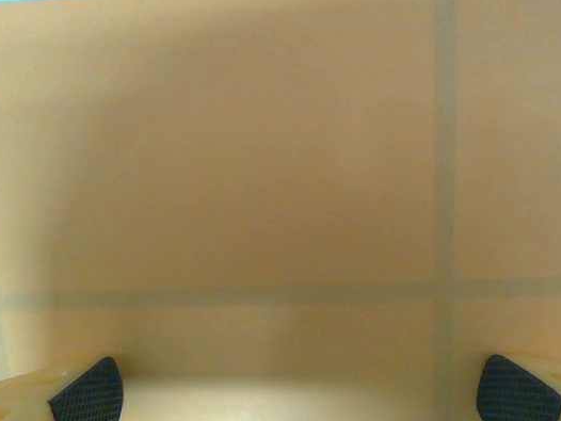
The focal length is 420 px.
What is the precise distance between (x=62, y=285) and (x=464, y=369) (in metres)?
0.09

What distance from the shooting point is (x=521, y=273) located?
0.278 ft

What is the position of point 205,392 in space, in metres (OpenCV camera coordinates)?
(-0.017, 0.041, 0.093)

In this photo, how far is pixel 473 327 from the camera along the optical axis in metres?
0.09

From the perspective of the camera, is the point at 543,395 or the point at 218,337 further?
the point at 218,337

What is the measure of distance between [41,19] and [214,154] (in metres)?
0.04

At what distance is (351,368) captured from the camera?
90mm

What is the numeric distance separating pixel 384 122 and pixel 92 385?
78 millimetres

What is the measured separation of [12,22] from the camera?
8.6cm

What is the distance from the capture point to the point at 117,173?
88 millimetres

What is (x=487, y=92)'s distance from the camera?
0.08 metres

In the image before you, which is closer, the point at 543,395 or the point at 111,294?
the point at 543,395

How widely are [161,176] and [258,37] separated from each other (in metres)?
0.03

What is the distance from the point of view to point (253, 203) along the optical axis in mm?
87

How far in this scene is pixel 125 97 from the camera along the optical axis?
86 mm

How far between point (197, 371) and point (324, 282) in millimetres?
35

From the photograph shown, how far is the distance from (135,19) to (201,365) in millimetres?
73

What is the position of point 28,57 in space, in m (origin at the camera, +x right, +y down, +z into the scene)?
(-0.051, -0.031, 0.086)

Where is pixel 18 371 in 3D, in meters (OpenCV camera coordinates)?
(-0.060, 0.037, 0.096)

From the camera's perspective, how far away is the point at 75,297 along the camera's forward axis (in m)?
0.09
